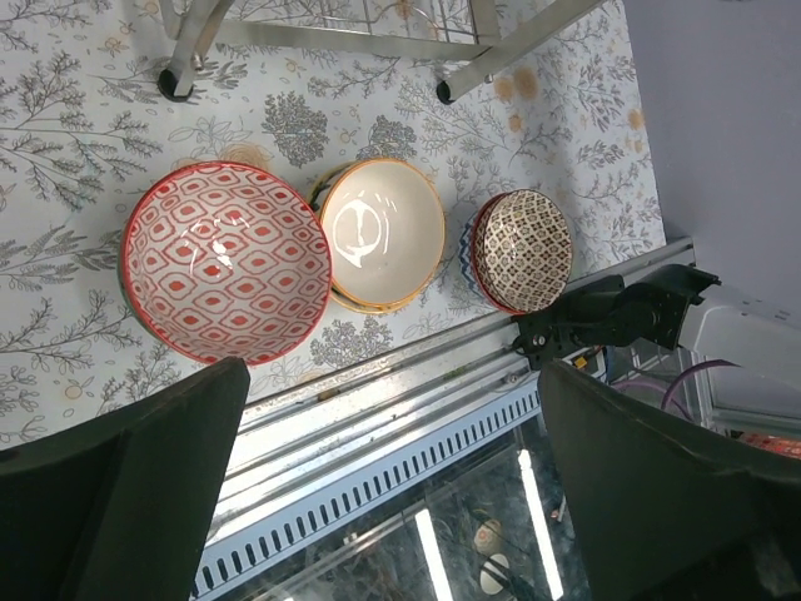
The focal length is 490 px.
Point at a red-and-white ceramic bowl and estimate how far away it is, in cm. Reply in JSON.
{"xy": [227, 256], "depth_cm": 32.2}
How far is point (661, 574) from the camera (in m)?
0.082
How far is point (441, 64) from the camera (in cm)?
49.9
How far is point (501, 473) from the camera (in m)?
0.527
